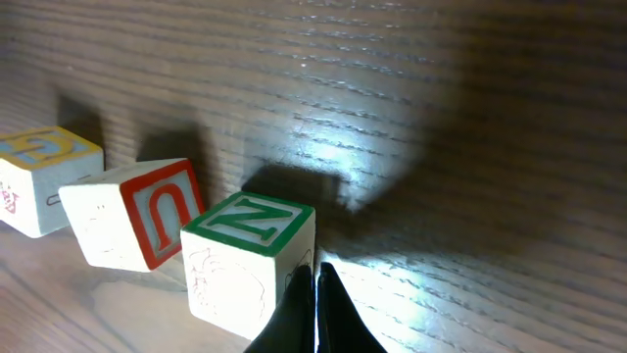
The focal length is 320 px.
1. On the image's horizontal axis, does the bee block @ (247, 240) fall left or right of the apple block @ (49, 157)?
right
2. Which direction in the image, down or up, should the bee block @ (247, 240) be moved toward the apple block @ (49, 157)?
up
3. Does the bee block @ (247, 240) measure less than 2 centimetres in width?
no
